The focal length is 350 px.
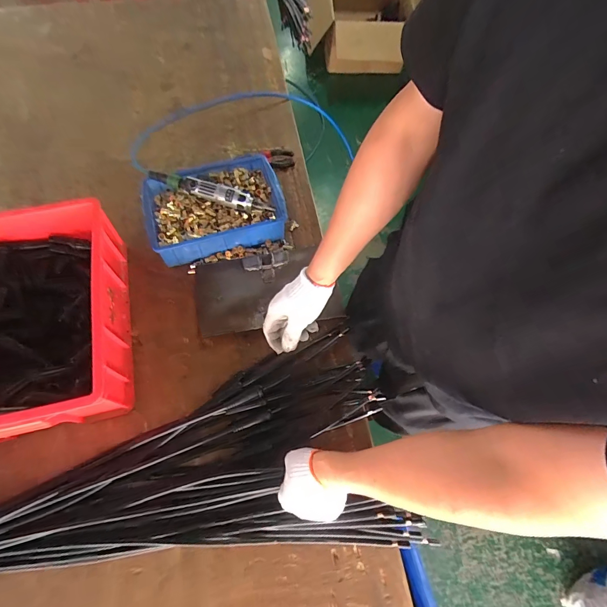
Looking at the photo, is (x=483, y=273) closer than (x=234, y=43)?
Yes

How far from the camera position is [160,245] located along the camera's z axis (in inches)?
28.25

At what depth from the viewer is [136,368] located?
68.7 cm

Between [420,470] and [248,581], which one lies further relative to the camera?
[248,581]

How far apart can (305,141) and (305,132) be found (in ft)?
0.148

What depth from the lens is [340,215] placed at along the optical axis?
507 mm

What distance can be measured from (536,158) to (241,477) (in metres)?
0.565

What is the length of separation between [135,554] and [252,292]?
493mm

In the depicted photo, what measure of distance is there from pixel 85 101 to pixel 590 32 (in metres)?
1.436

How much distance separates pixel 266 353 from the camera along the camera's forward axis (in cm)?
69.8

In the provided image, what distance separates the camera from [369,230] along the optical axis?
1.673ft

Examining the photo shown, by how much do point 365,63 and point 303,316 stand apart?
6.924 ft

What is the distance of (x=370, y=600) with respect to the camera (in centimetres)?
54.6

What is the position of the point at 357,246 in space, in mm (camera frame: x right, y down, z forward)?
(78, -85, 524)

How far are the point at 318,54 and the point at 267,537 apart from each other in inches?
96.16

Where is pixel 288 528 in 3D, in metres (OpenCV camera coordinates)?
(-0.025, 0.362, 0.563)

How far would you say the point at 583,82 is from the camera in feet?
0.670

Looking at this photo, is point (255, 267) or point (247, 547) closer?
point (247, 547)

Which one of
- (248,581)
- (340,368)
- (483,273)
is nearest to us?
(483,273)

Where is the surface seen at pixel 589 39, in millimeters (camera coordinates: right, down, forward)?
(154, -143, 197)

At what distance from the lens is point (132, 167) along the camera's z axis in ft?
2.983

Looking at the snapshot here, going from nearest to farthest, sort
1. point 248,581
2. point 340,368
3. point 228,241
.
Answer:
point 248,581, point 340,368, point 228,241

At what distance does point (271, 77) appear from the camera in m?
1.039
